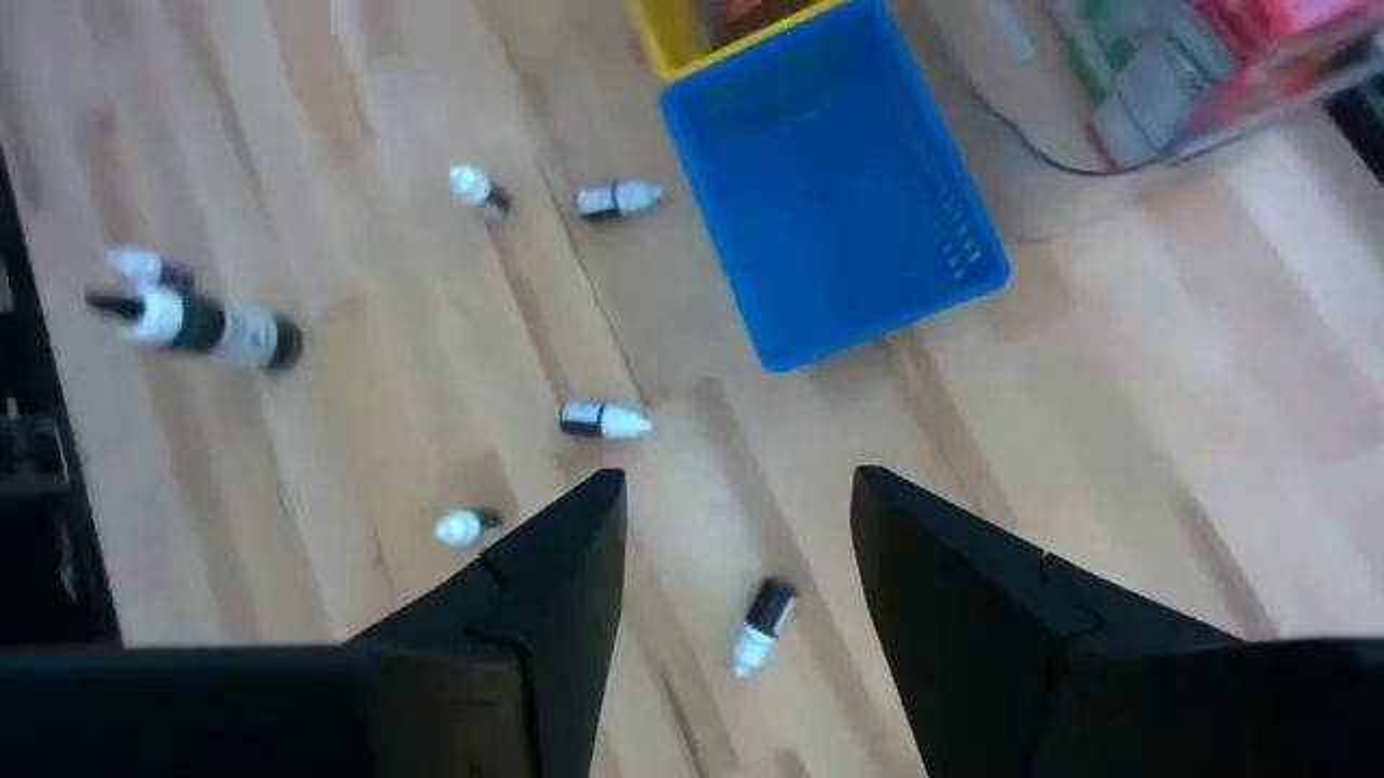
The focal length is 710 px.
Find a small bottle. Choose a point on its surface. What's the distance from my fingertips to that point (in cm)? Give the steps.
Where the fingertips would meet: pixel (758, 506), depth ≈ 10.9 cm
Small bottle: pixel (176, 320), depth ≈ 35.1 cm
Ahead = object depth - fingertip depth = 35.1 - 10.9 = 24.2 cm
Right of the fingertips ≈ -26.9 cm
Down from the fingertips ≈ -5.2 cm
Distance = √(ahead² + right² + down²) = √(24.2² + (-26.9)² + (-5.2)²) = 36.6 cm
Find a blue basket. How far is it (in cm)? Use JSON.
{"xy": [844, 208], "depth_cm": 36.9}
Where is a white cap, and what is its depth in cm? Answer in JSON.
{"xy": [472, 186], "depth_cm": 38.1}
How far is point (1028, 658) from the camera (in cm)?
6.1
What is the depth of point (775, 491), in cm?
36.0
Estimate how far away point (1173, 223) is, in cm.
33.6
